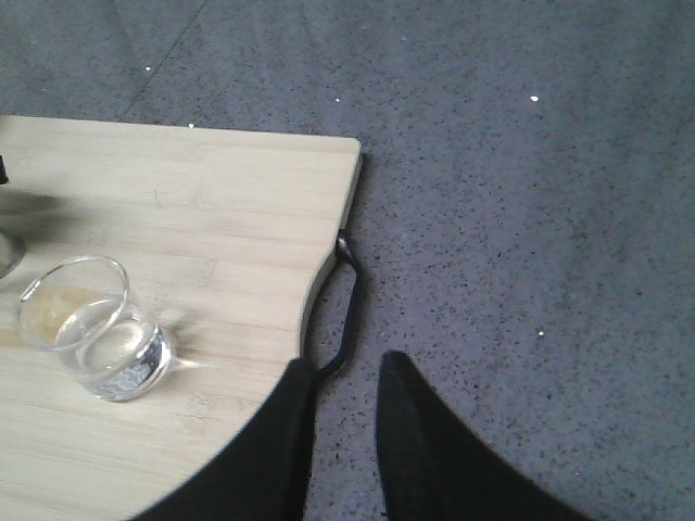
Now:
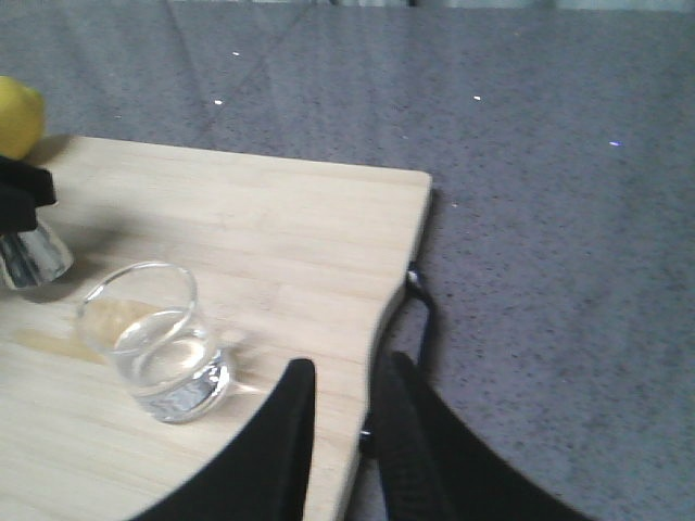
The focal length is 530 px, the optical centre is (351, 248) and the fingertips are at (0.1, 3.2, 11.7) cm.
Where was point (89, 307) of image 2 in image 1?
[25, 306]
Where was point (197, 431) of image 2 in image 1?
[142, 407]
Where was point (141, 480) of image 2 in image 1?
[95, 456]
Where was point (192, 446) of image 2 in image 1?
[139, 421]
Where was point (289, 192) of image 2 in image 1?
[222, 166]
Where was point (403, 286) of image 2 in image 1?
[333, 253]
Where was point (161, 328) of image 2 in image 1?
[99, 318]
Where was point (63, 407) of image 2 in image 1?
[15, 396]
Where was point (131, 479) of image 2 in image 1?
[86, 456]
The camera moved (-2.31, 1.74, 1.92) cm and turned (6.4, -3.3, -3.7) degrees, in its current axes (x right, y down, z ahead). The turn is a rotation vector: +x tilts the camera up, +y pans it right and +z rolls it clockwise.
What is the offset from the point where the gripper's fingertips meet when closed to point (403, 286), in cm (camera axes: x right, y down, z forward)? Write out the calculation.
In image 1: (333, 253)
Lens distortion: small
Corrected for the turn = (333, 253) rotated by (-6.4, 3.3, 3.7) degrees = (361, 312)
Parallax in x = 361 - 403 = -42 px
Pixels from centre = 361 - 351 = 10 px
Depth = (focal length * move right - pixels from centre * move ahead) / parallax = (530 * (-2.31) - 10 * 1.92) / (-42) = (-1224.3 - 19.2) / (-42) = -1243.5 / (-42) = 29.6 cm
Right of the camera = (x - centre x) * depth / focal length = (403 - 351) * 29.6 / 530 = 2.9 cm
Down from the camera = (y - centre y) * depth / focal length = (286 - 248) * 29.6 / 530 = 2.1 cm
Offset = (right, down, depth) - fingertips = (2.9, 2.1, 29.6) - (0.1, 3.2, 11.7) = (2.8, -1.1, 17.9) cm
Between the fingers? no
